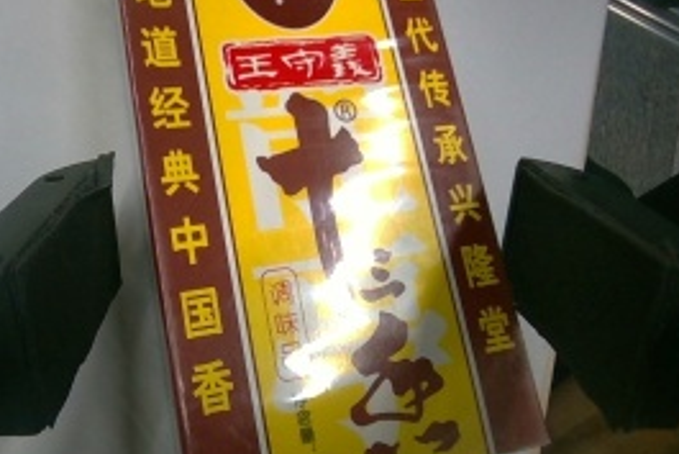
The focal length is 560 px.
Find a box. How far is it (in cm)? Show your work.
Location: (349, 368)
Endpoints: (149, 222), (477, 175)
Size in the image = √((477 - 149)² + (222 - 175)²) = 331 px
True size ≈ 5.5 cm
Distance = focal length × true size / size in the image = 560 × 5.5 / 331 = 9.3 cm
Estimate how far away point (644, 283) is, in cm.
6.6
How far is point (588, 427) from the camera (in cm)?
17.2
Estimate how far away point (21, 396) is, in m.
0.067
